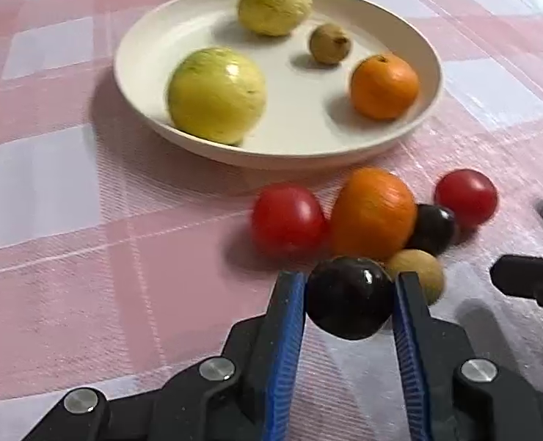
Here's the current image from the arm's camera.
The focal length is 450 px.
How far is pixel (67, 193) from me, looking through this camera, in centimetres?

~20 cm.

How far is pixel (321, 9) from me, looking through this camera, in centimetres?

~30 cm.

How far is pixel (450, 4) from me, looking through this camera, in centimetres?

~36 cm.

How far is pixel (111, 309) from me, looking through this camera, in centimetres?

~16 cm.

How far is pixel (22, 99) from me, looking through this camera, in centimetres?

~24 cm.

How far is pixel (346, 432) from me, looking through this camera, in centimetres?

~14 cm.

